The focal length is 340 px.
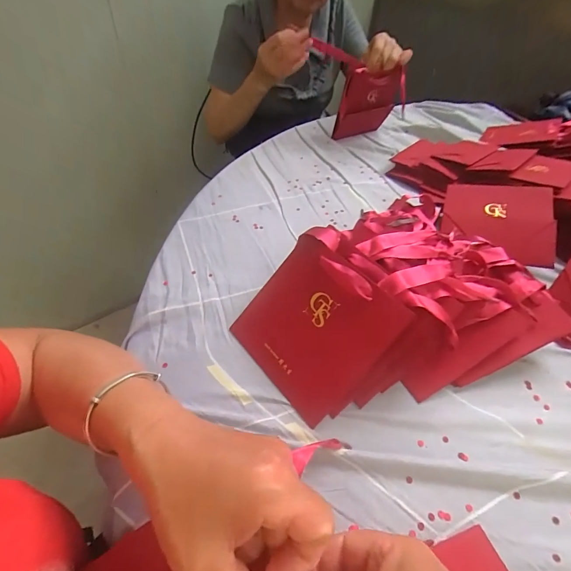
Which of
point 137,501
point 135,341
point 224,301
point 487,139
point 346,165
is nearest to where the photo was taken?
point 137,501

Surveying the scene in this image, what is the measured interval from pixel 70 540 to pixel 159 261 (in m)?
0.296

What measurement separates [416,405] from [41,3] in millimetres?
1176

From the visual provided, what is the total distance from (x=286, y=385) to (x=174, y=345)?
12.9 cm

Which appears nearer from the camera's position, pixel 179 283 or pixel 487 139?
pixel 179 283

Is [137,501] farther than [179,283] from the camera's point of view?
No

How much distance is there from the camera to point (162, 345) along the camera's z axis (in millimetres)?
365

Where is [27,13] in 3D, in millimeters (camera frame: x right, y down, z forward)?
(-650, -685, 863)

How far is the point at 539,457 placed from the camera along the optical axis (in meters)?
0.310

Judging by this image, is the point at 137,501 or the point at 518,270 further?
the point at 518,270

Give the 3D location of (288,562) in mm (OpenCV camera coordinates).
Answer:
(1, 140, 173)

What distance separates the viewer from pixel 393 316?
302 millimetres

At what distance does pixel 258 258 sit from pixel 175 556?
33.7 centimetres

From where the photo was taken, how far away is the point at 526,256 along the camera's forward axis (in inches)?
18.21

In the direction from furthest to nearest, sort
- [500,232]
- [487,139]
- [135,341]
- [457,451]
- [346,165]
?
[487,139] → [346,165] → [500,232] → [135,341] → [457,451]

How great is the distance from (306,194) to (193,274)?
0.255 m

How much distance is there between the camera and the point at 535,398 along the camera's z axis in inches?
13.72

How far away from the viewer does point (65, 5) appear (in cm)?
84.3

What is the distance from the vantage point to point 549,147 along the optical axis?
0.694m

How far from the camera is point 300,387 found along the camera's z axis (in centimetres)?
32.7

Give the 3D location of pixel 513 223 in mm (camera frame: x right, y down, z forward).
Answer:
(329, -89, 492)

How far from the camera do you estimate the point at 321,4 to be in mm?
873

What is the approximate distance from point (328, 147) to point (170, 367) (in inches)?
21.79
